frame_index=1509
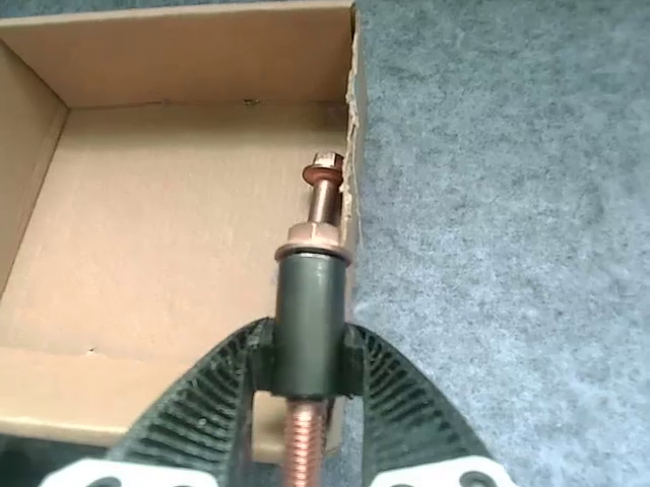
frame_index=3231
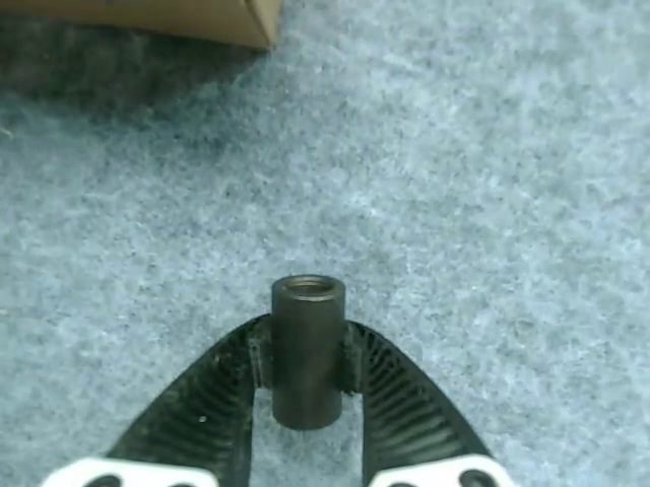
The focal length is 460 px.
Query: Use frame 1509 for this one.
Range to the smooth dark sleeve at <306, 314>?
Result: 4.3 in.
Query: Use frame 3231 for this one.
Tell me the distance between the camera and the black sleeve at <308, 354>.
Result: 4.2 in.
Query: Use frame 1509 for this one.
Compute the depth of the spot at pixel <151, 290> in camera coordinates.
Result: 7.4 in.
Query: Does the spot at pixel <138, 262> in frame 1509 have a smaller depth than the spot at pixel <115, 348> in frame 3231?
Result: Nope.
